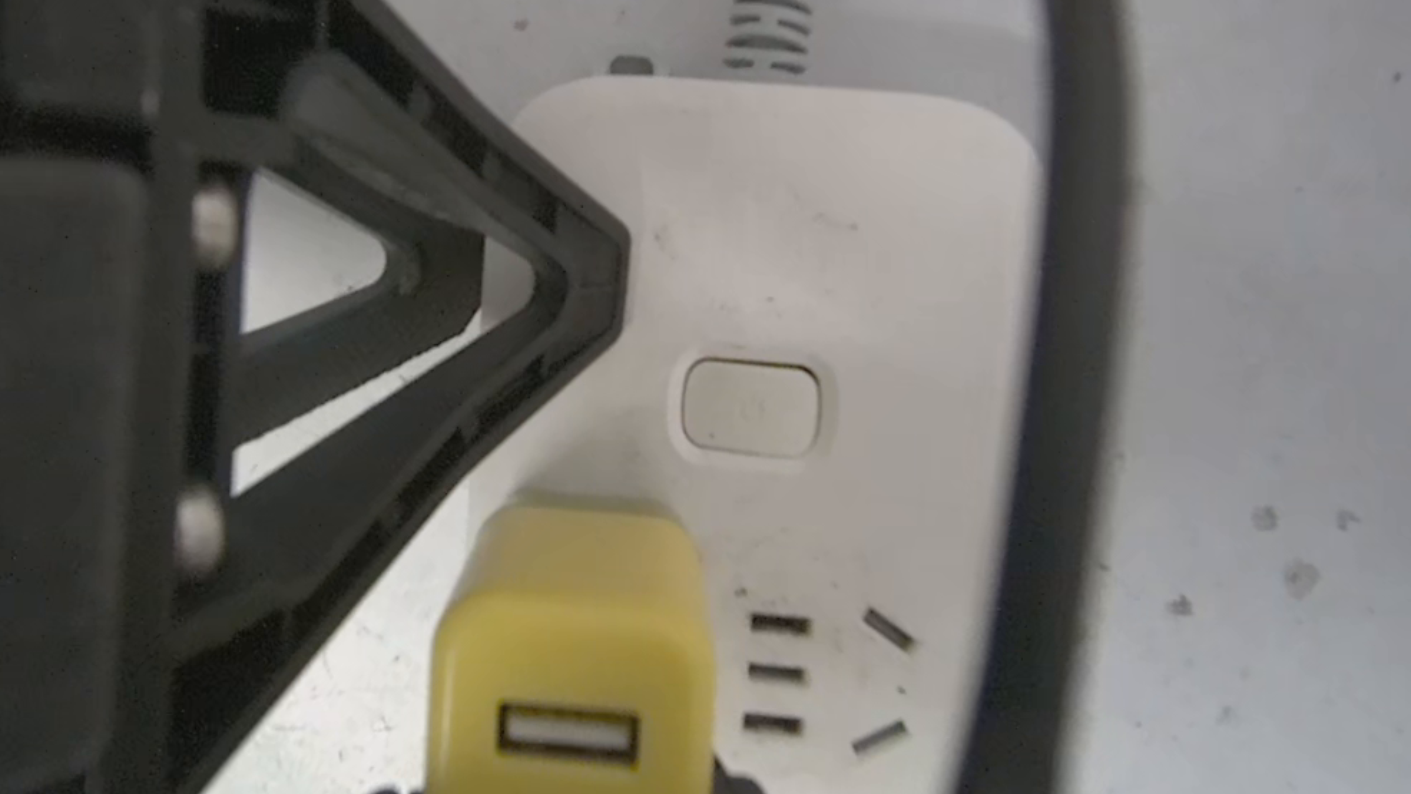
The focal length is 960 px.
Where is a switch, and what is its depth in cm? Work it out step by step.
Location: (749, 404)
Edge pixels: (681, 404), (820, 414)
Size in the image = √((820 − 681)² + (414 − 404)²) = 139 px
Actual size ≈ 2.1 cm
Distance from the camera = focal length × actual size / size in the image = 960 × 2.1 / 139 = 14.5 cm
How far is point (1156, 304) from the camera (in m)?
0.15
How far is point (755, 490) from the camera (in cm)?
14.1
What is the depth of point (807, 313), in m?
0.14
